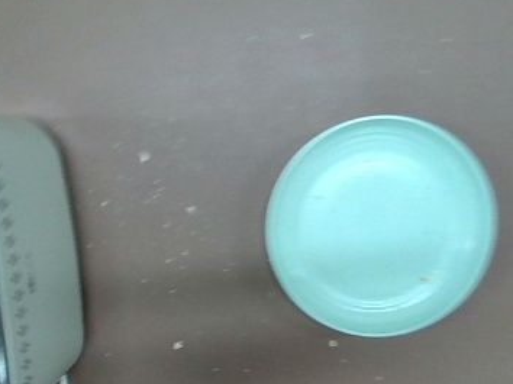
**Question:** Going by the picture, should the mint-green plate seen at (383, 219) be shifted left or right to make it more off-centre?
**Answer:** right

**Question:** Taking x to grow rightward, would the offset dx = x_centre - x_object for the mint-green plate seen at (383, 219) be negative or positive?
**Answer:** negative

